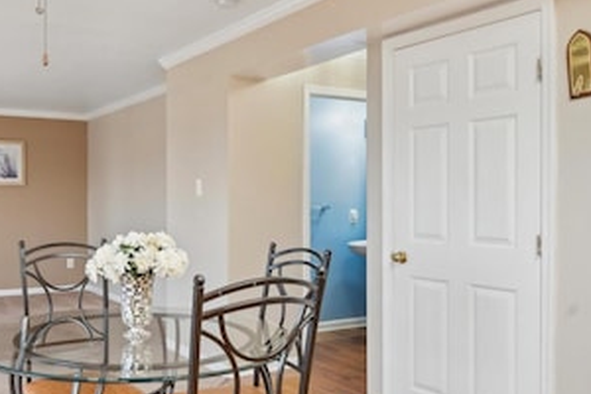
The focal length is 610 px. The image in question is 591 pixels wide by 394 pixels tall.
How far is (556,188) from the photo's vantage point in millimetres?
2715

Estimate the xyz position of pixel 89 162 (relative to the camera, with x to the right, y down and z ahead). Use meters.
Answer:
(-2.70, -0.45, 7.69)

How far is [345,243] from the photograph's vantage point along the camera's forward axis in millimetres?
5757

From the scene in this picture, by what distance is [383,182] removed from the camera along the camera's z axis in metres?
3.38

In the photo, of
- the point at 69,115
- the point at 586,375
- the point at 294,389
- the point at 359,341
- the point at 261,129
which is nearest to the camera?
the point at 586,375

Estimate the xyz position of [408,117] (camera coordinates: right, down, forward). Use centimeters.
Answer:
(54, -40, 327)

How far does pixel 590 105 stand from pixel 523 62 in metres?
0.34

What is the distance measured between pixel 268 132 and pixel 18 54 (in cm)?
210

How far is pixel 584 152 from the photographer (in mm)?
2642

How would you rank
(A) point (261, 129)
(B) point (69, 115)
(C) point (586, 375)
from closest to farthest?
1. (C) point (586, 375)
2. (A) point (261, 129)
3. (B) point (69, 115)

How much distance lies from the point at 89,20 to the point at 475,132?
244 centimetres

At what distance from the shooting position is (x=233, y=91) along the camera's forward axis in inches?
167

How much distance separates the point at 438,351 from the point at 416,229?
0.60m

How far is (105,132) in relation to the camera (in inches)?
288

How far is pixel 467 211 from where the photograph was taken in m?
3.03

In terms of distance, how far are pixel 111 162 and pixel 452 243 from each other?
5.07 m

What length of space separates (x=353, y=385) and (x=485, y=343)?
1.35 m

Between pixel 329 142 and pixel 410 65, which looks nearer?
pixel 410 65

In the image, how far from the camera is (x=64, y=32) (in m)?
4.07

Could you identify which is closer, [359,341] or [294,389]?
[294,389]

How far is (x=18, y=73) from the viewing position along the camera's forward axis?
5.27m

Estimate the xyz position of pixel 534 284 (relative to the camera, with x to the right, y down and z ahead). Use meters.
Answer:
(0.96, 0.37, 2.78)

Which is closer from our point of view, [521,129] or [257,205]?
[521,129]
